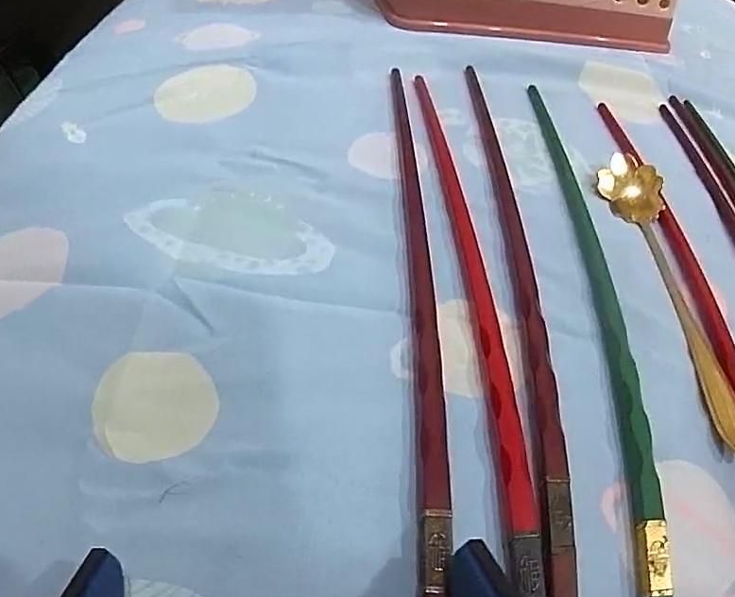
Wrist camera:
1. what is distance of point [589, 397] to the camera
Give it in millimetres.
156 millimetres.
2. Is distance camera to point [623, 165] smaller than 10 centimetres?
no
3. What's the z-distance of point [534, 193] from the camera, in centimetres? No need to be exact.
That's 21 centimetres.
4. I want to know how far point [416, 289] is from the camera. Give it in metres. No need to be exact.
It's roughly 0.17 metres from the lens.
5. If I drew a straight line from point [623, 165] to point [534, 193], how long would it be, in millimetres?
I'd say 41 millimetres.
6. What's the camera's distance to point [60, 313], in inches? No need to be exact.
Around 6 inches.
